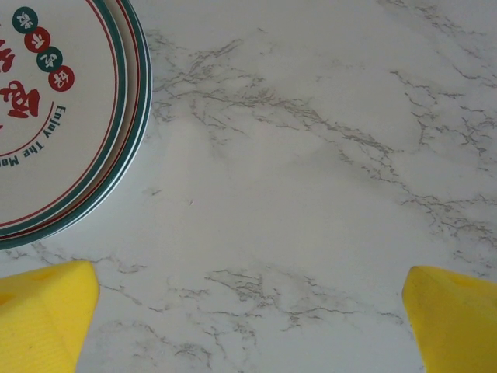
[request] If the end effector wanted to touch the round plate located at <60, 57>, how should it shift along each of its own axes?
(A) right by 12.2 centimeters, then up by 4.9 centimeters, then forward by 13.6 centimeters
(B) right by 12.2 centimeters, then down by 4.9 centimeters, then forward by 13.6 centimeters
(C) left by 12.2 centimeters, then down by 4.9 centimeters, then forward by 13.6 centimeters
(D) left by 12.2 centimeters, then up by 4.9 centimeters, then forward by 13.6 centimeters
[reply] D
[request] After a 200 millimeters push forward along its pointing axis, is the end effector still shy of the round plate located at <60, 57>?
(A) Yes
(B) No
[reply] B
